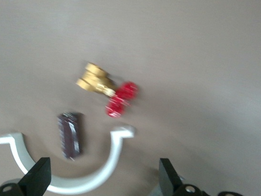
the red handle at x=127, y=91 left/right from fingers (cm): right 2.4
wrist-cam vertical offset from the gripper's centerline to the white curved clip at x=82, y=182 (cm): down 7.4
L/R offset from the fingertips to the white curved clip at x=82, y=182 (cm): left 4.1
the red handle at x=127, y=91 along-axis offset from fingertips (cm): 6.4
EE vertical move in image to aim at the red handle at x=127, y=91: up
